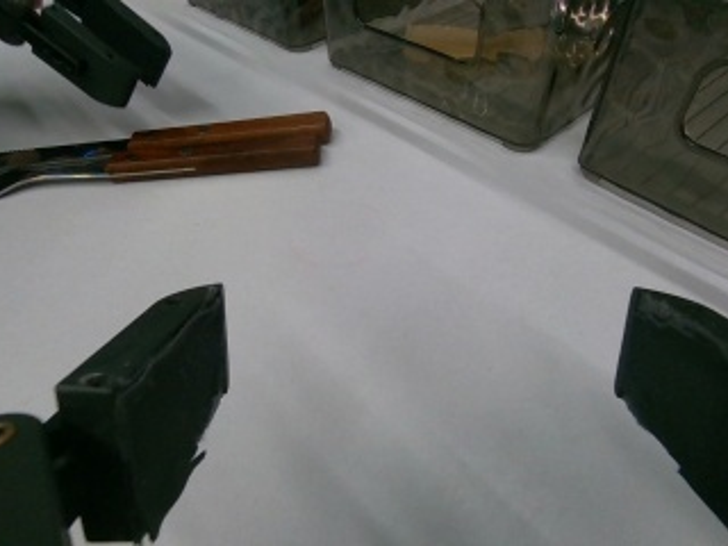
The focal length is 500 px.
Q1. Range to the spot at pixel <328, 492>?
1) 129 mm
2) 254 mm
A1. 1) 129 mm

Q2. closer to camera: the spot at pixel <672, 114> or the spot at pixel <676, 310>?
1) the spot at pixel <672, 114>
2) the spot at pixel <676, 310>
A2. 2) the spot at pixel <676, 310>

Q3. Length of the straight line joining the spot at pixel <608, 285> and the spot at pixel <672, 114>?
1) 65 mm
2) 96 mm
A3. 1) 65 mm

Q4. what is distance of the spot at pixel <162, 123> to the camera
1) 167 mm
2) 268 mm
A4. 2) 268 mm

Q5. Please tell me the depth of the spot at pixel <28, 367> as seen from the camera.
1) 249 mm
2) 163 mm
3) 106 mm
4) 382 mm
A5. 2) 163 mm

